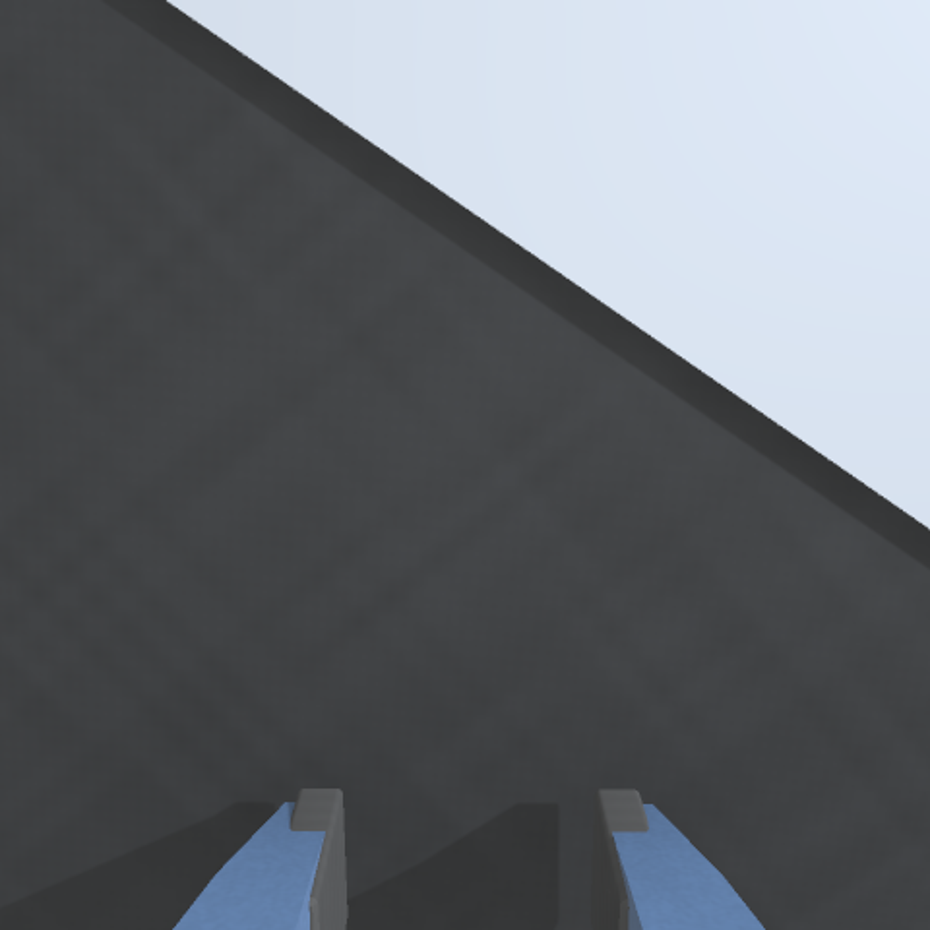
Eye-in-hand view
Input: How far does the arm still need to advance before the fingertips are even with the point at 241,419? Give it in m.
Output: 0.007 m
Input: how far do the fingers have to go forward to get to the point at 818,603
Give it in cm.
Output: 0.6 cm
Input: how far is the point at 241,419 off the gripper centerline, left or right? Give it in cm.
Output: left 2.5 cm
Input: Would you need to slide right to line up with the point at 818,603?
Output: yes
